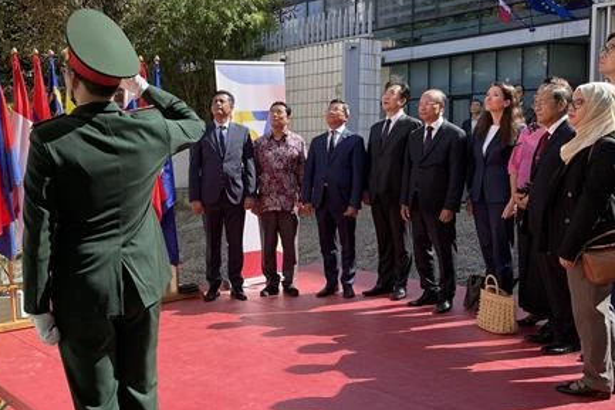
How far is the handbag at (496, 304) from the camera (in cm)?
462.1
